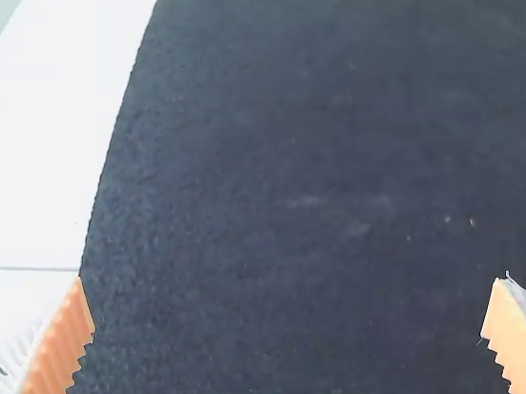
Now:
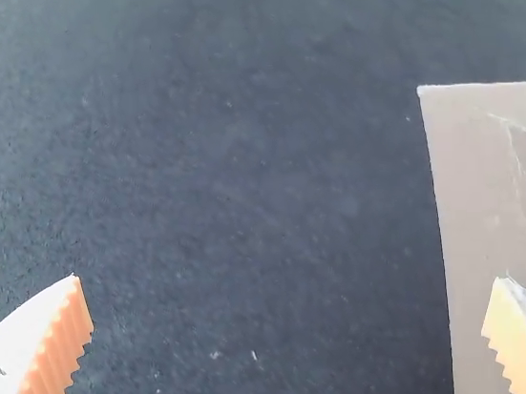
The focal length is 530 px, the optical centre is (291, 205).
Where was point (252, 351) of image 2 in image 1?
[470, 220]
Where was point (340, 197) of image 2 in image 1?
[522, 140]
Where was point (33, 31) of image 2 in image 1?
[299, 15]
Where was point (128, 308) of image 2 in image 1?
[390, 186]
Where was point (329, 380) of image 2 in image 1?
[516, 242]
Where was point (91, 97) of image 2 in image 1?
[356, 63]
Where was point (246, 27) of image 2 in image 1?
[457, 34]
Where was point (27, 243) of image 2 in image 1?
[314, 144]
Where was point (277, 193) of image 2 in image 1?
[484, 132]
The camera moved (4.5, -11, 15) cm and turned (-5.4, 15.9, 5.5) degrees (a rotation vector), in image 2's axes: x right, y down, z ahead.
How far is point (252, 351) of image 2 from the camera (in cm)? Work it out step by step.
Match in image 1: (470, 220)
Lens distortion: too large to triangulate
Depth ≈ 26.0 cm
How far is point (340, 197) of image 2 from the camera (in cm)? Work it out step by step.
Match in image 1: (522, 140)
Lens distortion: too large to triangulate
Depth ≈ 30.9 cm
